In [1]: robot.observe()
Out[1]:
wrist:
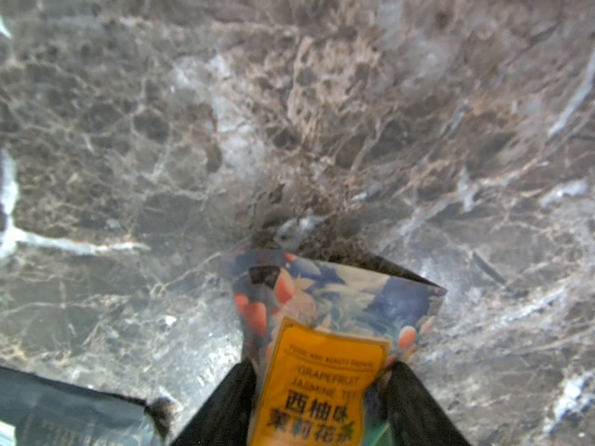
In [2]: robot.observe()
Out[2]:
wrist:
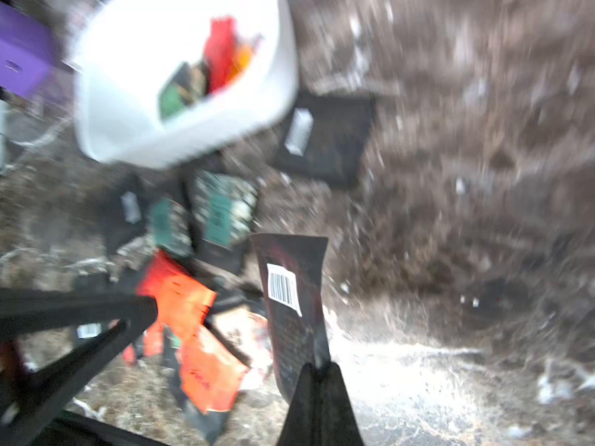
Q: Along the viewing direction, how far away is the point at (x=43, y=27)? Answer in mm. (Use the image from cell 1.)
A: 78
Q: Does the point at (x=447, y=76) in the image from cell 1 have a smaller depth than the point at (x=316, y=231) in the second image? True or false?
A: true
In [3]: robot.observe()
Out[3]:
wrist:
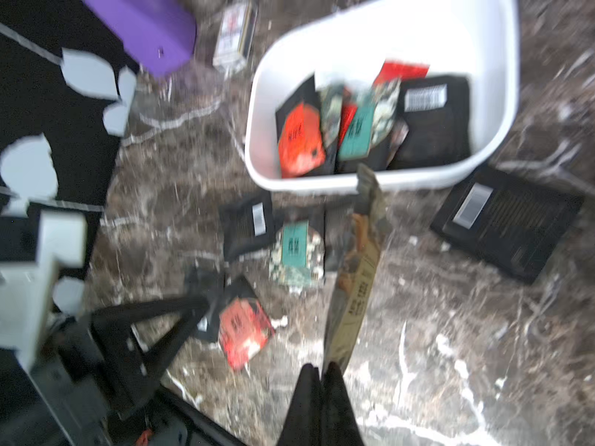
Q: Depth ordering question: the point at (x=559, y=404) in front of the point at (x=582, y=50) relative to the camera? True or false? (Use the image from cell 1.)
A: false
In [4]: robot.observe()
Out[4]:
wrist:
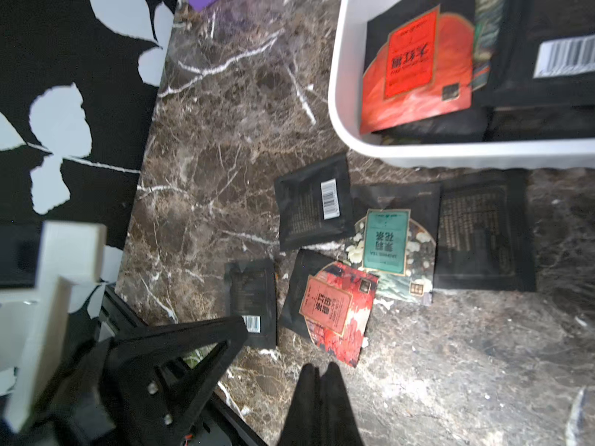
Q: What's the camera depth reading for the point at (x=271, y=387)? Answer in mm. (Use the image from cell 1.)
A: 73
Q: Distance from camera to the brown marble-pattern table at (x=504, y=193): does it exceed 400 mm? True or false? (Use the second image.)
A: false
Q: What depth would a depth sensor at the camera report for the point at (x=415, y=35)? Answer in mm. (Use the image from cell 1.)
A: 70
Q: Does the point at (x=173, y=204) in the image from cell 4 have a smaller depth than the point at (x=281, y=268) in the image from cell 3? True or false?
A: false
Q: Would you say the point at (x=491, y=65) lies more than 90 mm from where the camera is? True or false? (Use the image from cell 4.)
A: true
